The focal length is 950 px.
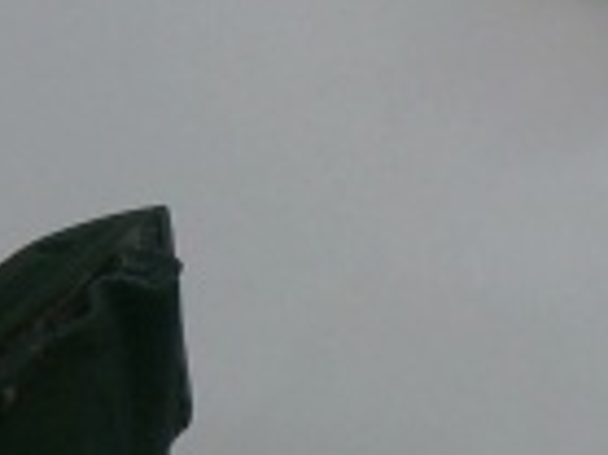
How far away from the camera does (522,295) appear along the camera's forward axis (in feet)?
0.832

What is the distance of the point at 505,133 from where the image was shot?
11.93 inches

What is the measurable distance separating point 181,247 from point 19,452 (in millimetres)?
192

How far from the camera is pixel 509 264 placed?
262 mm

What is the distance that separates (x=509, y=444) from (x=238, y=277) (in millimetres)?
83

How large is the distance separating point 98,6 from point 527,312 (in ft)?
0.603

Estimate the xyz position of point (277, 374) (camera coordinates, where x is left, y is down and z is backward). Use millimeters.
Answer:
(5, 35, -235)

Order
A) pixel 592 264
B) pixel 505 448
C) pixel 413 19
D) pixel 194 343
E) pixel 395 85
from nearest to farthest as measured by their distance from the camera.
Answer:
pixel 505 448 < pixel 194 343 < pixel 592 264 < pixel 395 85 < pixel 413 19

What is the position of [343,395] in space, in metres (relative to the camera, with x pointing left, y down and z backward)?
(-0.010, 0.040, -0.231)

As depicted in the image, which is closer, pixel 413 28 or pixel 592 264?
pixel 592 264

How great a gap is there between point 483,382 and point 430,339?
0.018m

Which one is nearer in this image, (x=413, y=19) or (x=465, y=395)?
(x=465, y=395)

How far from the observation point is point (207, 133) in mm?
298

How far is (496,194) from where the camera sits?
282mm

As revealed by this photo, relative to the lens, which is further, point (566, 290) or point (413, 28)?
point (413, 28)

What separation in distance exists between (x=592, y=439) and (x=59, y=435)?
17.2cm

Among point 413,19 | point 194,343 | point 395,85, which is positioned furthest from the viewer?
point 413,19

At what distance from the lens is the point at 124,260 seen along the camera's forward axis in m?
0.087

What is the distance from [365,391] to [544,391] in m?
0.044

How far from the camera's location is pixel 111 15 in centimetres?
33.9

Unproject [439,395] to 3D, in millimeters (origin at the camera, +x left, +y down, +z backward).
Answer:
(-33, 41, -231)

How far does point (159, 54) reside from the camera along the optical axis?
0.324 meters

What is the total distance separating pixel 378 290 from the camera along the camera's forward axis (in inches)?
10.00
